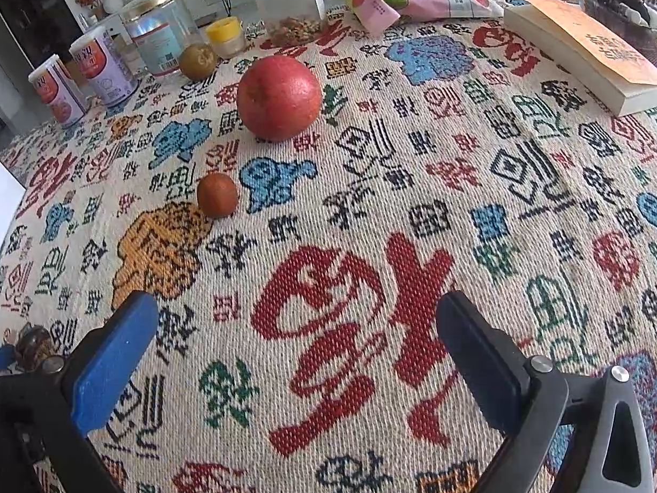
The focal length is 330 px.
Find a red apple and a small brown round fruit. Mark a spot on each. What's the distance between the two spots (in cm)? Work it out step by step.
Red apple: at (279, 96), depth ≈ 22.8 cm
Small brown round fruit: at (216, 190), depth ≈ 21.7 cm
Gap across the image ≈ 7.9 cm
Depth gap = 22.8 - 21.7 = 1.1 cm
Distance = √(gap across the image² + depth gap²) = √(7.9² + 1.1²) = 8.0 cm
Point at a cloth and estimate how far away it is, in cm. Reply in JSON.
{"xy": [297, 386], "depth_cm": 14.9}
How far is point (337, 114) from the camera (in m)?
0.273
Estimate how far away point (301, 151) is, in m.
0.256
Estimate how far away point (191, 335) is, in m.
0.182
